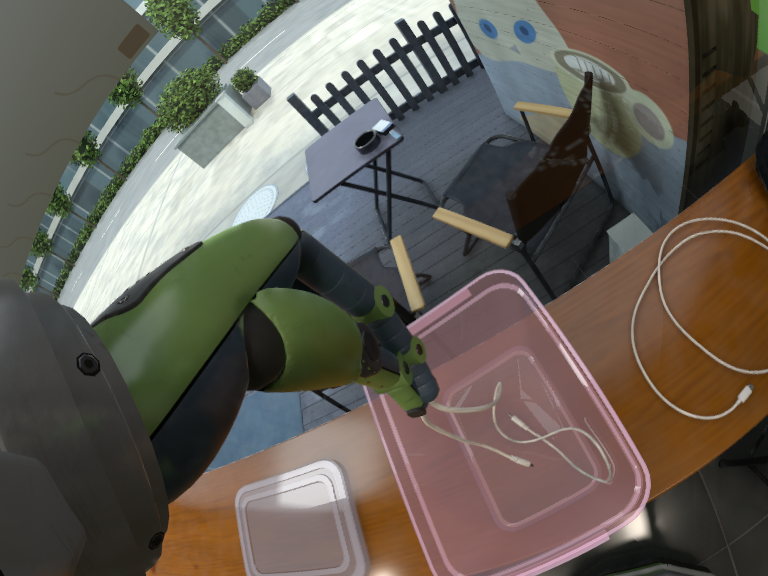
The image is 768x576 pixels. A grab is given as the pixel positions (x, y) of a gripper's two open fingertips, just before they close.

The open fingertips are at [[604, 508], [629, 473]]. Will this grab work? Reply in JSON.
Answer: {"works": false, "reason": "slips"}

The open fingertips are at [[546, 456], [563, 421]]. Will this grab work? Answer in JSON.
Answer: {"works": true}

